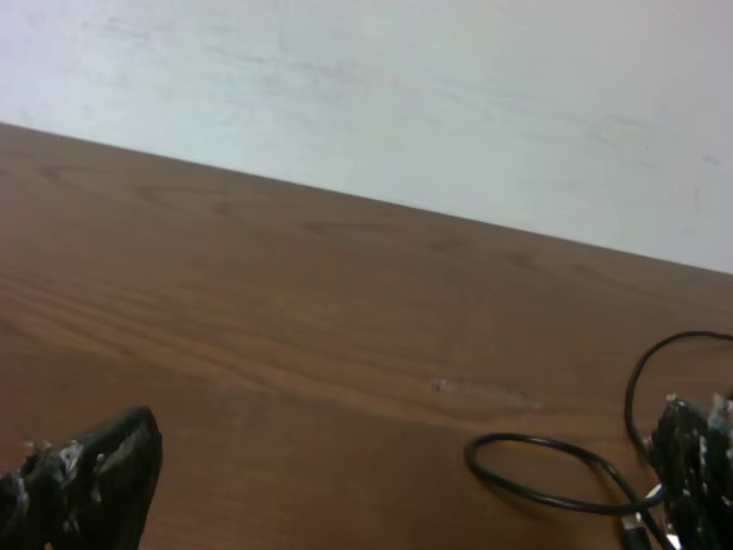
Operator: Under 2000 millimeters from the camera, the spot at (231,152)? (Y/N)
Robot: Y
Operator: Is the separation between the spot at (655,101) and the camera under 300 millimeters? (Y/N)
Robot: N
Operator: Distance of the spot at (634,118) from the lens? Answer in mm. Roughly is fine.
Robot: approx. 521 millimeters
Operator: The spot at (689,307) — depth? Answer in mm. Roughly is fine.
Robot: approx. 497 millimeters
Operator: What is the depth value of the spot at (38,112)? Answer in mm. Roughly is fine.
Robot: approx. 655 millimeters
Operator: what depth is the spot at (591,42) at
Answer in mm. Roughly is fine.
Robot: approx. 493 millimeters
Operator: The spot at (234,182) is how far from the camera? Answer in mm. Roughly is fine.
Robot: approx. 610 millimeters
